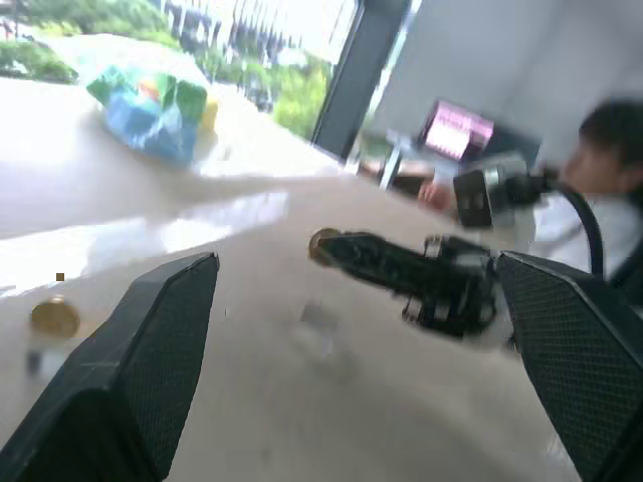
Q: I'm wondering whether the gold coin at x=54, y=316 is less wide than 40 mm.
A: yep
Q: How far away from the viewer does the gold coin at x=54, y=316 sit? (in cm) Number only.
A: 17
